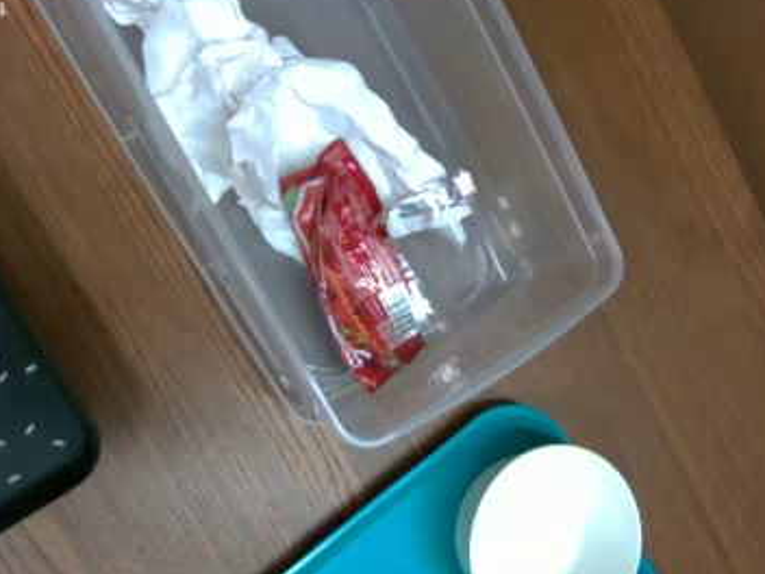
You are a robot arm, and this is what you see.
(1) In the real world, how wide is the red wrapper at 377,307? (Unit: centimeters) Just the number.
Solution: 5
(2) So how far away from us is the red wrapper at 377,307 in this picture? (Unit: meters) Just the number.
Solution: 0.41
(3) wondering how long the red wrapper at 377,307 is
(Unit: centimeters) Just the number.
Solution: 13
